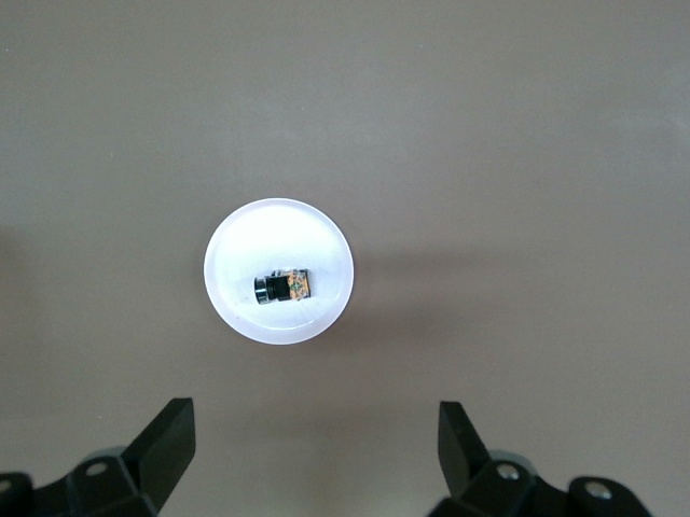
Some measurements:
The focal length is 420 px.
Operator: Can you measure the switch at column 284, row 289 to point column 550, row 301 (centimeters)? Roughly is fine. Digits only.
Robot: 35
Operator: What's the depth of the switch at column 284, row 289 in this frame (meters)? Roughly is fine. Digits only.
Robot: 0.51
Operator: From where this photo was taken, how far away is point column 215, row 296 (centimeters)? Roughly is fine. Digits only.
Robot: 53
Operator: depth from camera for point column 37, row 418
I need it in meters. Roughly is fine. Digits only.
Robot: 0.56
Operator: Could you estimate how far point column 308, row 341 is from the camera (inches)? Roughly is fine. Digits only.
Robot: 22
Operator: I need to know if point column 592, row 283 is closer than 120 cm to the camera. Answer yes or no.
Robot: Yes.
